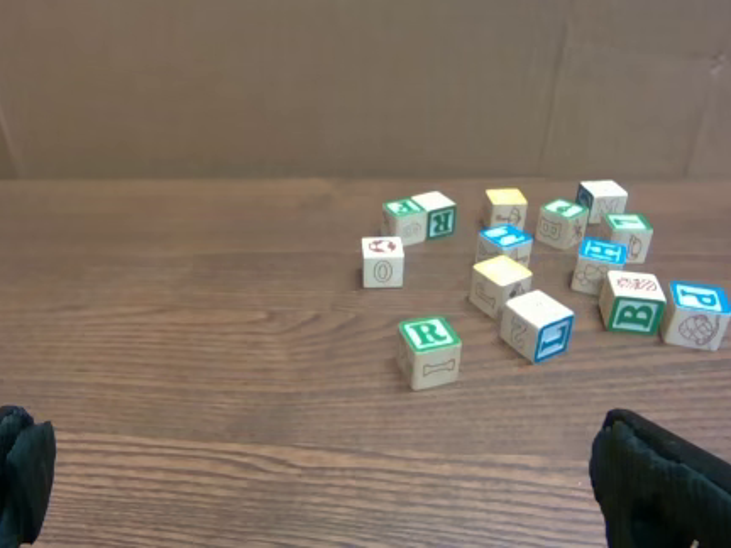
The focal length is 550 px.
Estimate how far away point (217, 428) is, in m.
0.316
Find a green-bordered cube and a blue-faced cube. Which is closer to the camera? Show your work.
Green-bordered cube: at (430, 350), depth ≈ 32.0 cm
Blue-faced cube: at (599, 252), depth ≈ 39.7 cm
Compare the depths: 32.0 < 39.7
Answer: green-bordered cube
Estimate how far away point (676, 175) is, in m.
0.573
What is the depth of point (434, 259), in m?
0.460
